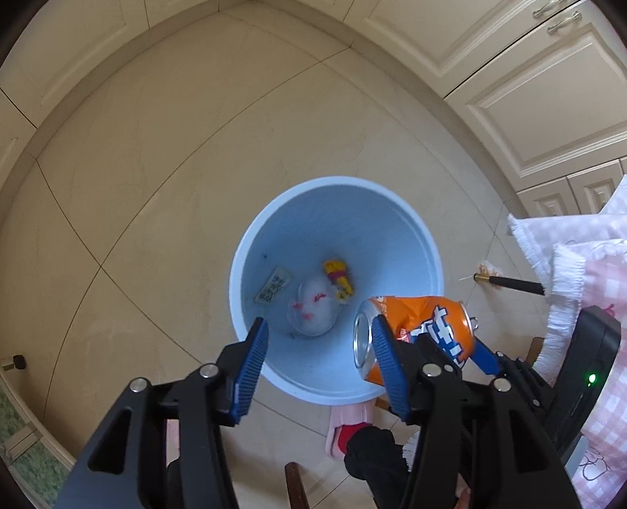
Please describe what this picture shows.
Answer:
The picture shows a black gripper with blue pads holding an orange drink can over a light blue bin containing a few pieces of rubbish, on a beige tiled floor near cream-coloured cabinets.
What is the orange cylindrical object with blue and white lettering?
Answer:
A drink can
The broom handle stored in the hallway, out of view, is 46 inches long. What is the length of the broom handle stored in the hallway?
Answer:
The broom handle is 46 inches long.
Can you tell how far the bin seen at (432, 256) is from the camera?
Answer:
10.6 inches.
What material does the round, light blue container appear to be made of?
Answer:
The container appears to be made of plastic.
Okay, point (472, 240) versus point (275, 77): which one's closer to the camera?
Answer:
Point (275, 77).
